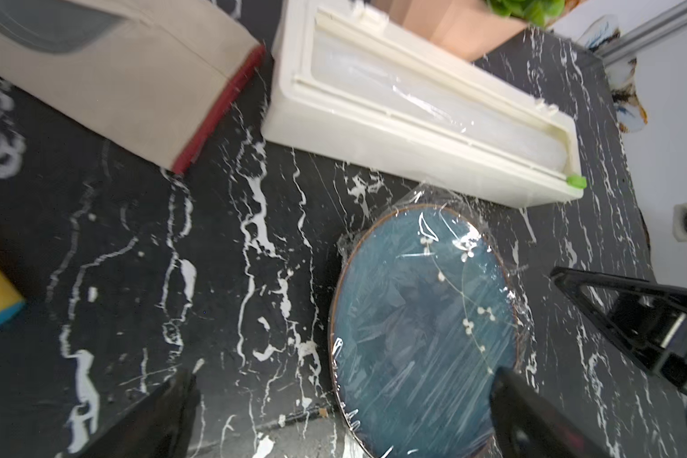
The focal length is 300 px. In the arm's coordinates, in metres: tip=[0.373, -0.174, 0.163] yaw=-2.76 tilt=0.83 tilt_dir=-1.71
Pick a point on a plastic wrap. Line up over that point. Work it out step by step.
Plastic wrap: at (427, 322)
Spot straight below the gripper: (250, 329)
Offset right in the image ≈ 0.154 m
Offset up in the image ≈ 0.000 m
Image right, in the arm's axes = (cos(yaw), sin(yaw)) = (cos(-2.76), sin(-2.76)) = (-0.928, -0.372)
Image up, in the arm's axes = (-sin(yaw), cos(yaw)) = (0.372, -0.928)
Move = offset right · image right + offset up · image up = 0.154 · (-0.928, -0.372) + 0.000 · (0.372, -0.928) = (-0.143, -0.057) m
Goal = tip + move = (0.373, -0.174) + (-0.143, -0.057) = (0.230, -0.231) m
Length of the move = √((-0.143)² + (-0.057)²) = 0.154 m
Already lined up (within 0.02 m)? 0.154 ≥ 0.02, so no
